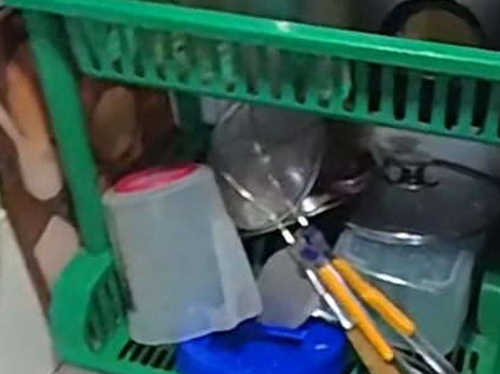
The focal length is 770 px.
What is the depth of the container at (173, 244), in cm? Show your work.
Edge pixels: (159, 168), (195, 339)
True size: about 17.0 cm
Apparent size = sqrt((195 - 159)^2 + (339 - 168)^2) = 175 px
Depth = focal length * true size / apparent size = 770 * 17.0 / 175 = 74.8 cm
